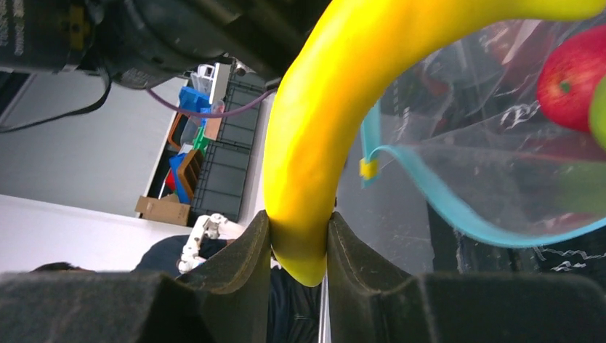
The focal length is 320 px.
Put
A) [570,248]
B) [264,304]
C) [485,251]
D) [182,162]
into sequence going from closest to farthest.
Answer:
[264,304] < [570,248] < [485,251] < [182,162]

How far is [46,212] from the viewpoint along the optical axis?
200.9cm

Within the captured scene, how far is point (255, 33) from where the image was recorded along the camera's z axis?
0.13 meters

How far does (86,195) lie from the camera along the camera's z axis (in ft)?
7.23

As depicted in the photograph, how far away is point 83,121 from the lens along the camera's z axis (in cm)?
246.4

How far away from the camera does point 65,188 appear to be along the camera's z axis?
2.19 metres

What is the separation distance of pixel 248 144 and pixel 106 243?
1.17 m

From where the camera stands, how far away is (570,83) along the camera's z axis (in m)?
0.22

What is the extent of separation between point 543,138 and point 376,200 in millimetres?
362

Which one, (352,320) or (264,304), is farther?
(264,304)

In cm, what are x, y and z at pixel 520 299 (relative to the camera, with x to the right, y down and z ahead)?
(2.2, 1.3, 3.1)

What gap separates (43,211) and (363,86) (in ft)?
8.41

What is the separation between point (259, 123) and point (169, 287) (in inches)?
102.38

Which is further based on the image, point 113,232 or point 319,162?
point 113,232

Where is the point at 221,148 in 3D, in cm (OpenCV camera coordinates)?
(-61.9, -17.5, 241.8)

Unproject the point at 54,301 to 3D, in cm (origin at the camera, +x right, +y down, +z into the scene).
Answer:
(-2.5, 1.3, 3.1)

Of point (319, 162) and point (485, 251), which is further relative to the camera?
point (485, 251)

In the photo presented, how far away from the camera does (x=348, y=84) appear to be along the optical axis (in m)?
0.10

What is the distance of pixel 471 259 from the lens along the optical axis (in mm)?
377

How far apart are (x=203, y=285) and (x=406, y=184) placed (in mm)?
526

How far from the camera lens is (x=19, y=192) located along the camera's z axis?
212.5cm

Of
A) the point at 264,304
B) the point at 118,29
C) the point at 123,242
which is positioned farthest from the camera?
the point at 123,242

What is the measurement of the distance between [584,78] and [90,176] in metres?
2.70
